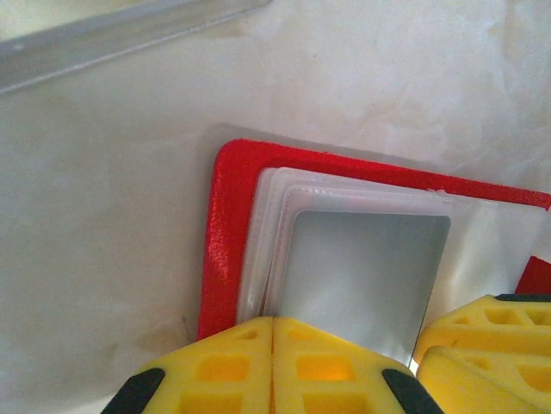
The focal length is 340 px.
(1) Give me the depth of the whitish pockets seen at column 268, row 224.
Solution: Depth: 8.4cm.
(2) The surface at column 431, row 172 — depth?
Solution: Estimated at 11.3cm.
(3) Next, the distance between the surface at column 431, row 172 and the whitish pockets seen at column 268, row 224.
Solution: About 6.4cm.
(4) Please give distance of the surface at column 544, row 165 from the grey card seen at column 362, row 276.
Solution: The distance is about 11.0cm.
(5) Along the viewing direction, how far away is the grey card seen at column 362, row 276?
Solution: Roughly 10.5cm.
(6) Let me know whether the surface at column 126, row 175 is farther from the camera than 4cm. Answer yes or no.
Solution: yes
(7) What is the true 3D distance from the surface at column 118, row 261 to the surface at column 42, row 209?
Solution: About 1.9cm, straight-line.
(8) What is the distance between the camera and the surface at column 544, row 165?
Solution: 14.8cm, roughly.
